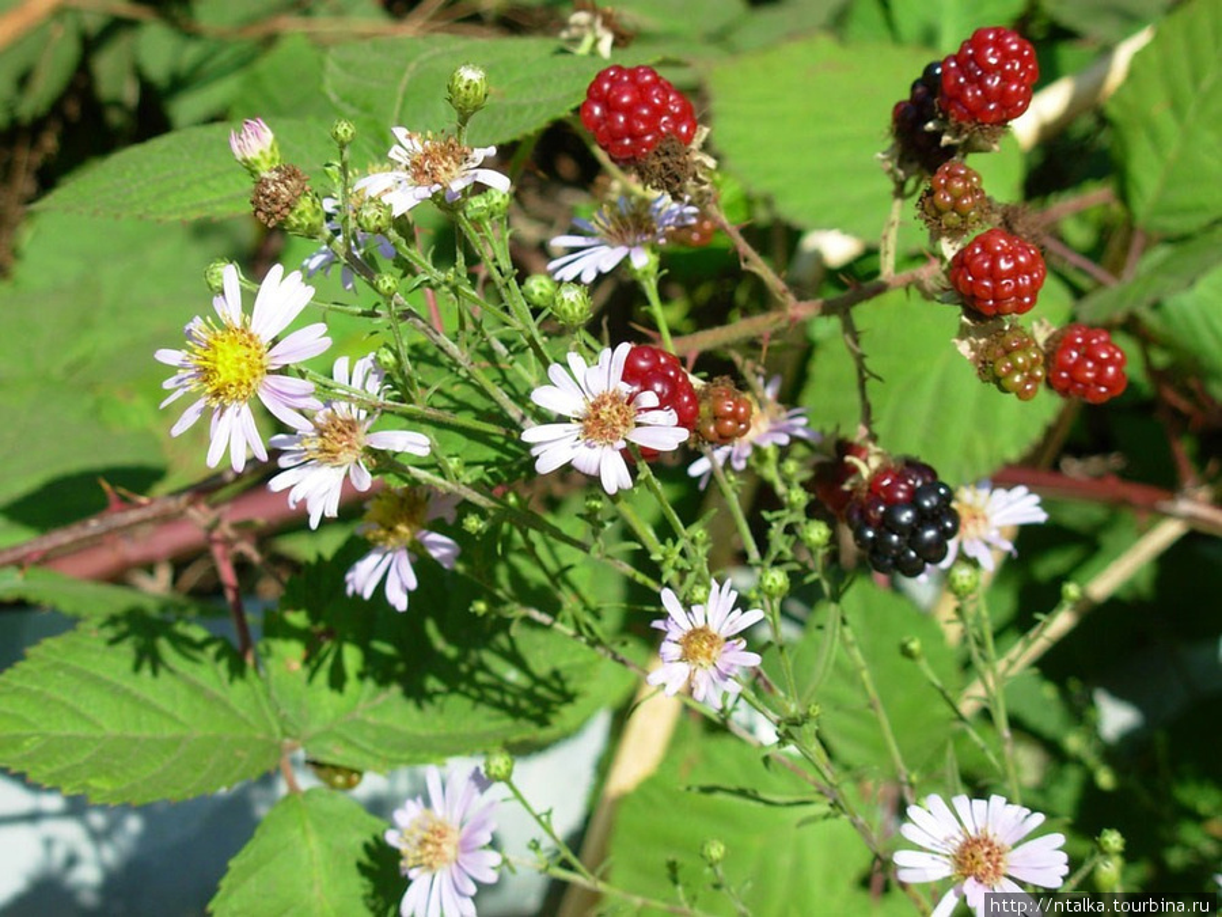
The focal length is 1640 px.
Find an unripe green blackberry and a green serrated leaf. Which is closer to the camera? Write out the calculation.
Unripe green blackberry: at (953, 200), depth ≈ 23.6 cm
Green serrated leaf: at (428, 71), depth ≈ 29.4 cm
Depths: 23.6 < 29.4
Closer to the camera: unripe green blackberry
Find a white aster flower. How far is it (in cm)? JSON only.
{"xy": [245, 363], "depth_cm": 23.3}
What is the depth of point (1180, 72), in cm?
33.3
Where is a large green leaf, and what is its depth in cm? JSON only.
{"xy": [435, 660], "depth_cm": 29.4}
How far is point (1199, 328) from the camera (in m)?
0.331
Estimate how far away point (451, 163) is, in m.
0.234
